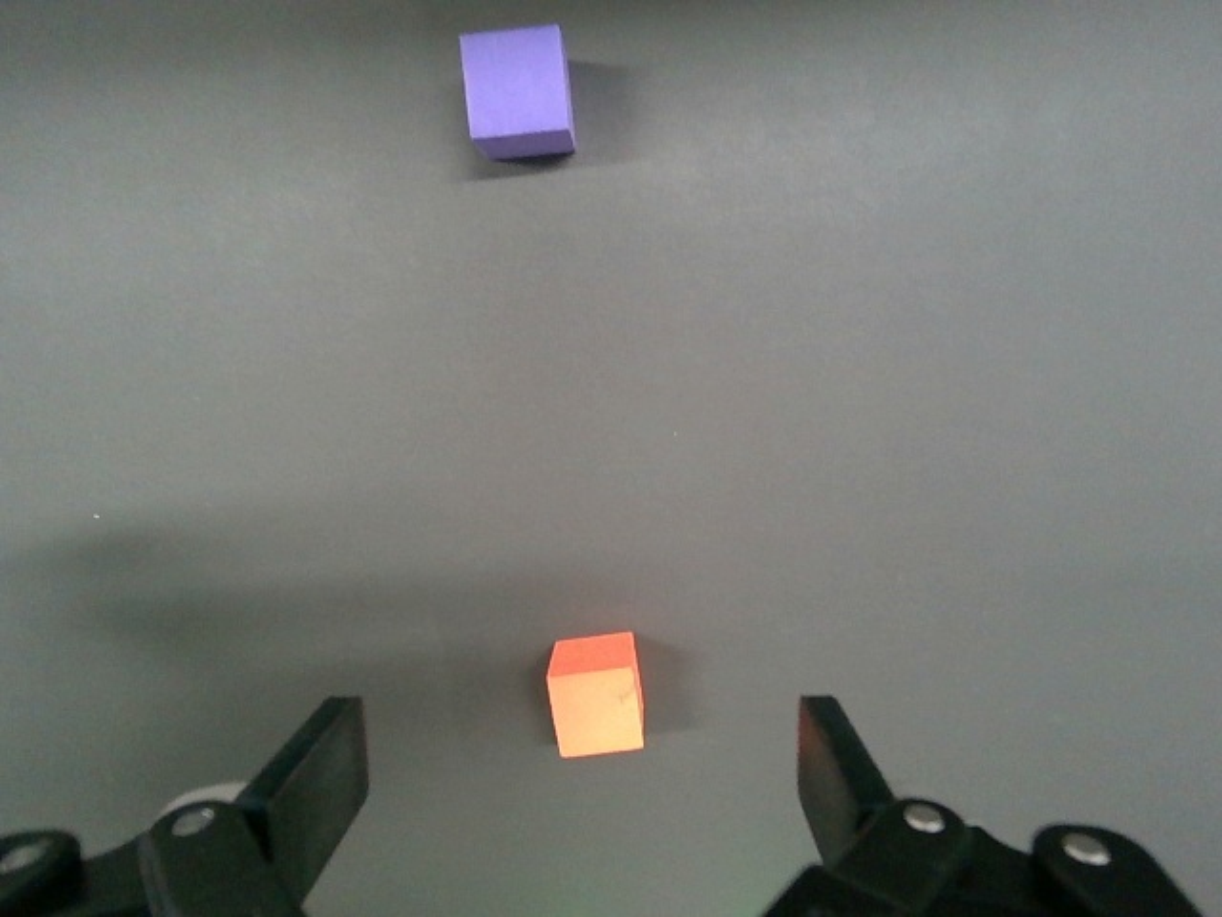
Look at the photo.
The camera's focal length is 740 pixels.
1. The purple block located at (x=516, y=86) — depth in mm? Format: JSON
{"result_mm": 451}
2. Estimate how far from the lens the orange block located at (x=594, y=692) is. Give it in mm. Format: JSON
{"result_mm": 519}
3. Check whether the width of the orange block located at (x=594, y=692) is under 200 mm. Format: JSON
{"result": true}
